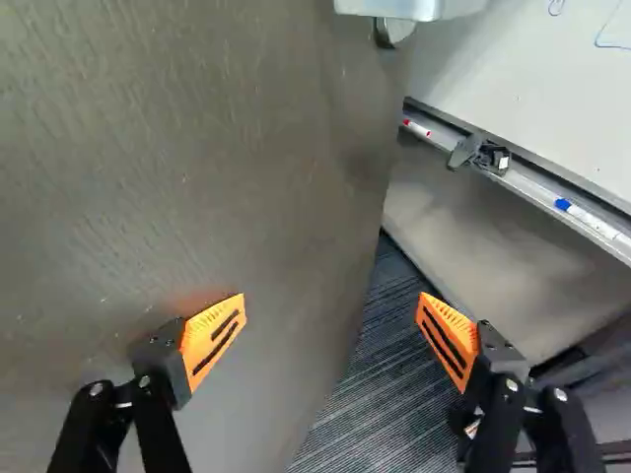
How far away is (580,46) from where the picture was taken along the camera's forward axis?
0.394m

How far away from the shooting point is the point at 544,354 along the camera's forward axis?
0.772m

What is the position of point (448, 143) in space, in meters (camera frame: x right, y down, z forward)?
(0.355, -0.295, 0.668)

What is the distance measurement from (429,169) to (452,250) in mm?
369

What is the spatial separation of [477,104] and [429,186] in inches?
18.50

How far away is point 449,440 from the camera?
0.754 m

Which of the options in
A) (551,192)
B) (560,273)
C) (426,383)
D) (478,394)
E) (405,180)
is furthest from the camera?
(405,180)

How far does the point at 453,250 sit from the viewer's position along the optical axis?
101.1 cm

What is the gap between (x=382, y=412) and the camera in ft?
2.668

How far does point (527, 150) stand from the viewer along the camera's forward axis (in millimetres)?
534

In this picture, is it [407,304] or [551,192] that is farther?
[407,304]

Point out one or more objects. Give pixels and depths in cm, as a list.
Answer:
- marker tray (552, 192): 50.1 cm
- whiteboard (542, 89): 47.0 cm

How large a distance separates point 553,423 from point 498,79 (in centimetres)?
71.9

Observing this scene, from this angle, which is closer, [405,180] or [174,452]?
[174,452]

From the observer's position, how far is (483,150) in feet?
1.958

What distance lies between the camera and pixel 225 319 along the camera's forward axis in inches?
6.32

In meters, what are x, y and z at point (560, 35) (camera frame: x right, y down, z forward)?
(0.444, -0.395, 0.413)

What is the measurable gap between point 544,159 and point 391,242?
2.752ft
